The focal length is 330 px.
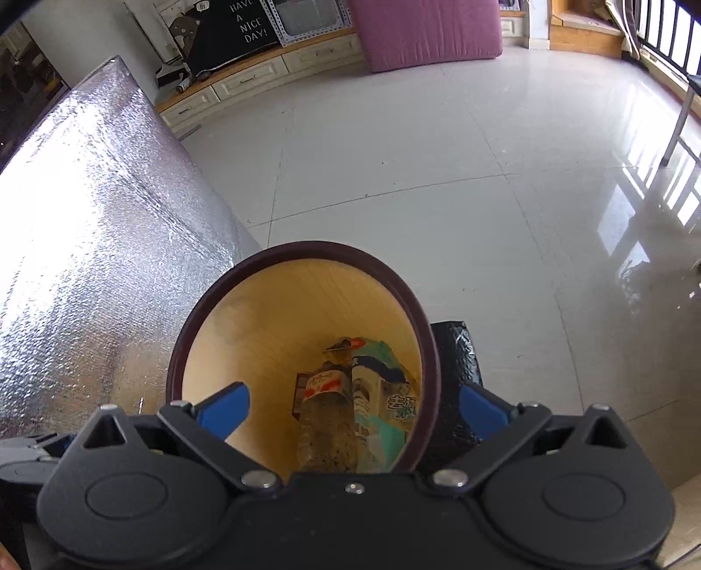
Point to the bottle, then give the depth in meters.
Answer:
(326, 416), 0.352 meters

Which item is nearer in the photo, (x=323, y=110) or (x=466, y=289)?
(x=466, y=289)

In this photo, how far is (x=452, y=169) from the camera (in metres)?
0.948

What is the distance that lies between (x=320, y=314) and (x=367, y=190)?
71.7 centimetres

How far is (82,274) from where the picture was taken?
0.813ft

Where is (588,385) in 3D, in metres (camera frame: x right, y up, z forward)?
(0.518, -0.182, 0.590)

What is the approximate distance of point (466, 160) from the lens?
95.1 cm

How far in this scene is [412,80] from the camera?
1253 mm

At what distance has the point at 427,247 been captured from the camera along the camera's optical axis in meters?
0.847

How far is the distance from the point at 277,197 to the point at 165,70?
1.632 m

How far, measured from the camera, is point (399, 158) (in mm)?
1023

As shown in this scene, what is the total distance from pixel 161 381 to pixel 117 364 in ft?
0.223

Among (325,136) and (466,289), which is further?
(325,136)

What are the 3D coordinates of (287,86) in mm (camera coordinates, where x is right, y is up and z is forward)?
(-406, 1248, 1540)

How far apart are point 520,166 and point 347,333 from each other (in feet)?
2.792

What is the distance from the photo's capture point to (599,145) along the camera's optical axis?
0.853 metres

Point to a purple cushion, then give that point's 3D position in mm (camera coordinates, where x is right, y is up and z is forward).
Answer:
[420,31], at (288, 1276, 1112)

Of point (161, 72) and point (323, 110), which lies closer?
point (323, 110)

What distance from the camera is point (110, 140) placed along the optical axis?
28.0 cm
